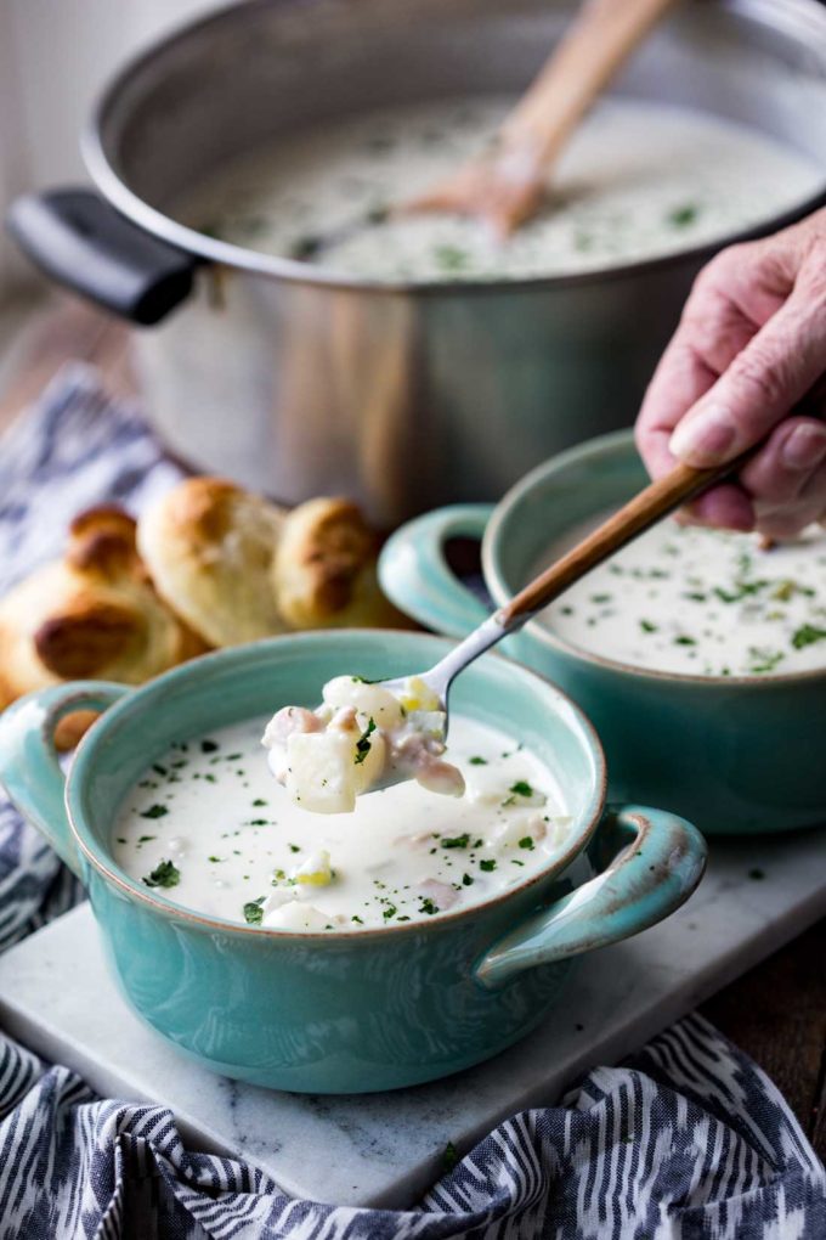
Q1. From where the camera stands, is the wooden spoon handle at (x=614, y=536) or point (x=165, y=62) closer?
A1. Looks like the wooden spoon handle at (x=614, y=536).

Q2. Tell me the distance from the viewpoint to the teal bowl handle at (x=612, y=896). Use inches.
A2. Close to 22 in.

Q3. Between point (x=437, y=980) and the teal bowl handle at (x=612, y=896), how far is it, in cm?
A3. About 4 cm.

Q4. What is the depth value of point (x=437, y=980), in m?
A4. Point (x=437, y=980) sits about 0.55 m away.

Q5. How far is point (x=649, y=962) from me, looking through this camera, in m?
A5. 0.62 m, roughly.

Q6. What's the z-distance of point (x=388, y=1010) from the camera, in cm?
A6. Around 55 cm.

